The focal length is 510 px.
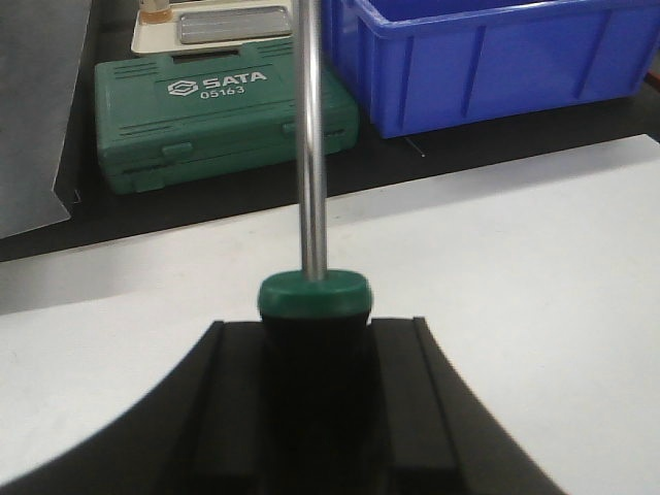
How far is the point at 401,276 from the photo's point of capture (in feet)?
1.949

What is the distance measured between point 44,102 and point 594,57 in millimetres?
804

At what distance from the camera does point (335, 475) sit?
0.307ft

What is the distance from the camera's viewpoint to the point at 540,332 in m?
0.533

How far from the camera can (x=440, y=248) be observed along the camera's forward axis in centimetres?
62.9

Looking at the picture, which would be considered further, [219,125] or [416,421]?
[219,125]

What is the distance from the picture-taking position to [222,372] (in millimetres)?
93

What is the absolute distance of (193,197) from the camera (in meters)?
0.672

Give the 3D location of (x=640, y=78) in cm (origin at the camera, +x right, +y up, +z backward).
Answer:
(49.6, 22.4, -79.3)

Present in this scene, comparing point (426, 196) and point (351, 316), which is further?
point (426, 196)

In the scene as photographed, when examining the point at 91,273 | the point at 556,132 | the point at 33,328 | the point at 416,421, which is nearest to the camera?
the point at 416,421

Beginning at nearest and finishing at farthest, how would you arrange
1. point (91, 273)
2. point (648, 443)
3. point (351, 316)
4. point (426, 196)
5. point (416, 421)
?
1. point (416, 421)
2. point (351, 316)
3. point (648, 443)
4. point (91, 273)
5. point (426, 196)

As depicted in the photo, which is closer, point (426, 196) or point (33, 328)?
point (33, 328)

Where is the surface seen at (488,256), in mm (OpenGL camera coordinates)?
(204, -39, -616)

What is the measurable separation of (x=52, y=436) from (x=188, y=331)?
151mm

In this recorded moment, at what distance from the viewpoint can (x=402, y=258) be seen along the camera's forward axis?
2.021 ft

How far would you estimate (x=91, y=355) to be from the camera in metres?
0.522

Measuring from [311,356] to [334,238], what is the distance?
54.1 cm

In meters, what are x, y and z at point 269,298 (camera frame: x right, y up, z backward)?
(-0.010, -0.016, -0.107)

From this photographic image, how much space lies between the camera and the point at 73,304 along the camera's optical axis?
572 millimetres

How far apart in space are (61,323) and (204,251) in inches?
6.81

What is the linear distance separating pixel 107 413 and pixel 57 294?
6.95 inches

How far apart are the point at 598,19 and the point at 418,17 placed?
34.7 cm
